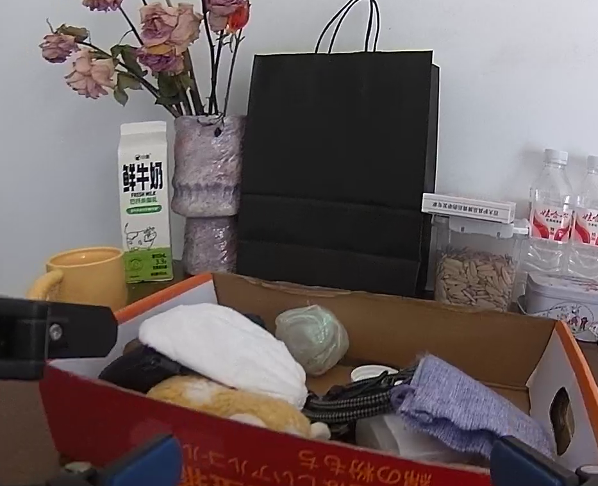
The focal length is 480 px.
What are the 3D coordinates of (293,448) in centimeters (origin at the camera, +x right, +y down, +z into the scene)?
(-0.3, 8.9, 19.5)

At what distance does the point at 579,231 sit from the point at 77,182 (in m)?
0.928

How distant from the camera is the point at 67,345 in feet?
0.467

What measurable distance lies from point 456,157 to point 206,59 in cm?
41.5

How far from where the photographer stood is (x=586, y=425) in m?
0.215

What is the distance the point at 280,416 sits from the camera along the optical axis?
233mm

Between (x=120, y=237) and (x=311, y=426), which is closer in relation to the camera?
(x=311, y=426)

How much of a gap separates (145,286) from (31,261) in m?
0.574

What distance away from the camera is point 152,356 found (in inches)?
10.75

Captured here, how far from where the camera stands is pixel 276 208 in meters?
0.652

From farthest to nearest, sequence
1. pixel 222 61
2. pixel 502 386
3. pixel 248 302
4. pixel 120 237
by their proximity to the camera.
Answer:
pixel 120 237
pixel 222 61
pixel 248 302
pixel 502 386

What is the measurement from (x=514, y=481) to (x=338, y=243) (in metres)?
0.525

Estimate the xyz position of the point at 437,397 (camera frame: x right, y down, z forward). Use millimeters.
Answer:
(73, 81, 236)

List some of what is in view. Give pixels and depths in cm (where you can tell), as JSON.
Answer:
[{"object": "folded white cloth", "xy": [234, 350], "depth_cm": 29.7}, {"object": "lilac knitted cloth", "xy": [465, 409], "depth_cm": 22.6}, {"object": "red-and-orange cardboard box", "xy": [286, 479], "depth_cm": 20.1}, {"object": "pale green crumpled ball", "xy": [312, 335], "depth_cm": 37.7}, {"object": "black braided cable", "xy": [355, 402]}]

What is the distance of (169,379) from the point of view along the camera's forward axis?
264 millimetres

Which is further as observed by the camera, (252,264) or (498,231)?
(252,264)

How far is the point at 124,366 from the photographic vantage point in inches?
10.81

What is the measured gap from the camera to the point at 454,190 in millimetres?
665
